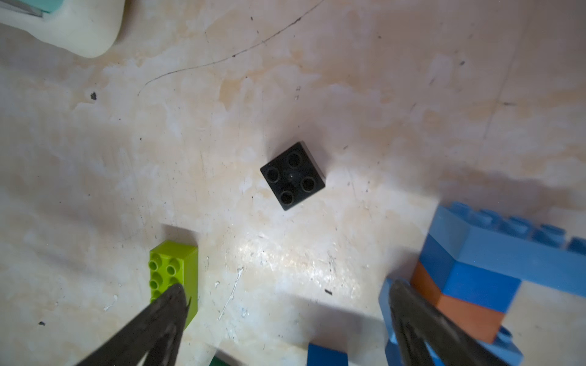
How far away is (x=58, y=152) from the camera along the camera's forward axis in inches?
7.56

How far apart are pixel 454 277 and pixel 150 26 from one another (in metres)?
0.251

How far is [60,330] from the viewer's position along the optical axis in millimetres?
238

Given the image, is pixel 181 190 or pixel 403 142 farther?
pixel 181 190

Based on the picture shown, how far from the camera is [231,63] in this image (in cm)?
14.6

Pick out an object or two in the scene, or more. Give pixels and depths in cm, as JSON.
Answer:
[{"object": "black square brick", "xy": [293, 176], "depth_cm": 13.1}]

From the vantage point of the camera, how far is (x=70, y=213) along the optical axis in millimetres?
202

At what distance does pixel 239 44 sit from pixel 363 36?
3.24 inches

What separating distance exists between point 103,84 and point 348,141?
0.202 m

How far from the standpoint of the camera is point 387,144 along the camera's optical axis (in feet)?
0.442

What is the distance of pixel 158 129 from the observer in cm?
16.7

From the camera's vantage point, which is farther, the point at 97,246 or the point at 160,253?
the point at 97,246

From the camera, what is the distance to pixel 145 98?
0.164 metres

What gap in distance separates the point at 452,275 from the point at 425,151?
0.068 meters

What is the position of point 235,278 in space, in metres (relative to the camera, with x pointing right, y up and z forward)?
(-0.044, -0.083, 0.177)

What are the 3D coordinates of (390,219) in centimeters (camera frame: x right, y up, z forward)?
(7.3, -2.8, 14.2)

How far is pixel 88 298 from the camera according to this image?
0.218 meters

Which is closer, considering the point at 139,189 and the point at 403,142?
the point at 403,142
